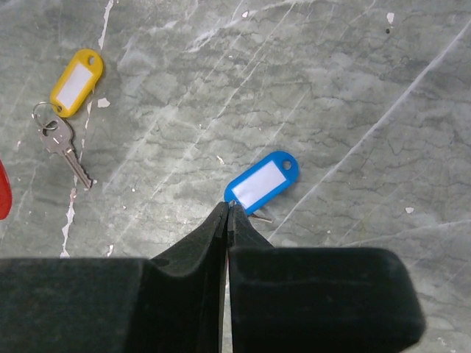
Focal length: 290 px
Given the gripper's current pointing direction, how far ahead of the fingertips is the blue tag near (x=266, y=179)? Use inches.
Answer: That'd be 0.9 inches.
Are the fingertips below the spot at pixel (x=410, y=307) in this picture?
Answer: Nope.
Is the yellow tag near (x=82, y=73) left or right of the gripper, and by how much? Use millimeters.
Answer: 98 millimeters to the left.
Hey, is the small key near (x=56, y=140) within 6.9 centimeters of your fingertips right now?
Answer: Nope.
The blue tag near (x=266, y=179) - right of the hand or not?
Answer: Yep.
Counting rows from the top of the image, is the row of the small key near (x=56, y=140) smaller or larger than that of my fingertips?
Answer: The row number is smaller for the small key near (x=56, y=140).
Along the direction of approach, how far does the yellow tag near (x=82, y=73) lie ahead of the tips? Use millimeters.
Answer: 84 millimeters or so.
